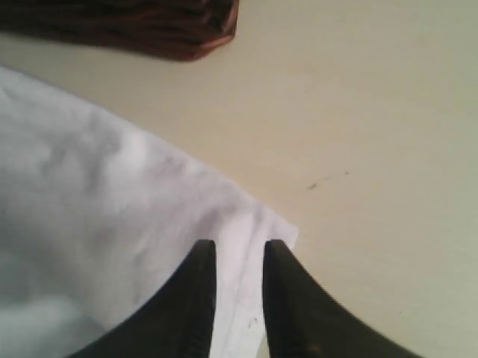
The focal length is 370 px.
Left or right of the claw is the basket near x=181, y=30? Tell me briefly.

From what I can see, left.

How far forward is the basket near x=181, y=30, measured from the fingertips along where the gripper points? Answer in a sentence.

I'd say 0.086 meters.

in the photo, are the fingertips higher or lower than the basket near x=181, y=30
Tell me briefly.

The fingertips are lower in the photo.

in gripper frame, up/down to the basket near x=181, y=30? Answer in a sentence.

Nudge it 0.071 meters up.

